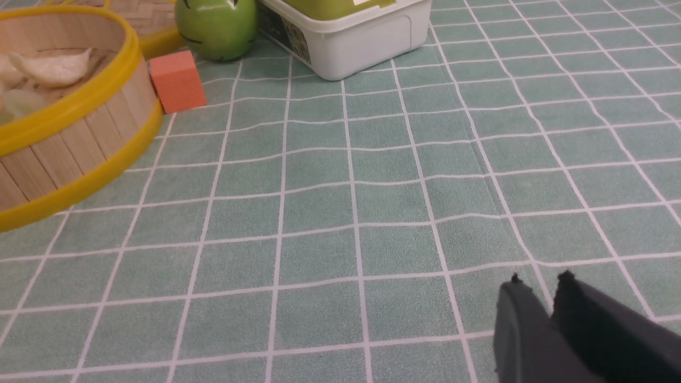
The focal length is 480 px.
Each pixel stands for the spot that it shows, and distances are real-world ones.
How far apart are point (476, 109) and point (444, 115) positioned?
0.03 meters

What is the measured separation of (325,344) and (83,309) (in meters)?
0.14

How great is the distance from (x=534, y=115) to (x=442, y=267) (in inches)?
6.64

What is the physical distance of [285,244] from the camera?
29.3 centimetres

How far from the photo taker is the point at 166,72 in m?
0.39

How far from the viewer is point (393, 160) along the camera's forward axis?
1.128ft

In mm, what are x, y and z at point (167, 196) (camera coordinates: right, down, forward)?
(-125, -3, 333)

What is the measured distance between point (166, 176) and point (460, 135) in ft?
0.71

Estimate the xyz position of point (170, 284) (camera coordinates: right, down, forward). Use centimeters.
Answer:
(-10.3, 4.8, 27.7)

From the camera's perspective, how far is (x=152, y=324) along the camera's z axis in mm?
258

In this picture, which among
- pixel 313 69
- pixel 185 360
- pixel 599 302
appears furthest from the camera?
pixel 313 69

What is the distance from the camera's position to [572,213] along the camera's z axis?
29.4 cm

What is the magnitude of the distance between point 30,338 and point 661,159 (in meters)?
0.40

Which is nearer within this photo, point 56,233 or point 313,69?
point 56,233

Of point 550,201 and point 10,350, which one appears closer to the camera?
point 10,350

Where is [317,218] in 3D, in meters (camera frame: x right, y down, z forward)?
(-0.021, 0.012, 0.307)

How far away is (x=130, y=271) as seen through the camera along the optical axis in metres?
0.29

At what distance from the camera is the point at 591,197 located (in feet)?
0.99

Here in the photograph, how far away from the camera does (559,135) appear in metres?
0.35

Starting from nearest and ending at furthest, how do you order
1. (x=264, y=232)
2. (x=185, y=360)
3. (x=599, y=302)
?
(x=599, y=302) < (x=185, y=360) < (x=264, y=232)

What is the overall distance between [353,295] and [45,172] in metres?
0.21

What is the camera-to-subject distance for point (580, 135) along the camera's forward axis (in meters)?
0.35

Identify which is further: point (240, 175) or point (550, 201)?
point (240, 175)
